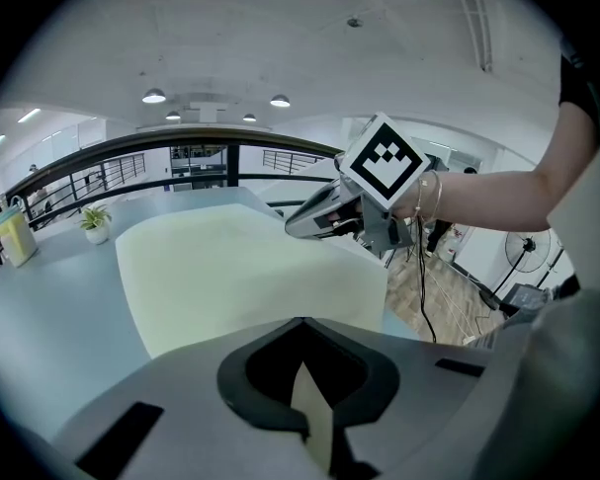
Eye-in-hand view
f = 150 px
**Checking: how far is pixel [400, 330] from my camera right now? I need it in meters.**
0.179 meters

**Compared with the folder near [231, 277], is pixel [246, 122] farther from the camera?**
Yes

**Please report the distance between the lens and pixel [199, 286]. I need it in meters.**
0.131 meters

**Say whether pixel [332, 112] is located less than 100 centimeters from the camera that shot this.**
No

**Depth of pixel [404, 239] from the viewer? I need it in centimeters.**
18.9 centimeters

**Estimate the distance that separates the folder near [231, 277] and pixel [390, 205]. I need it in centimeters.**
18.1 centimeters

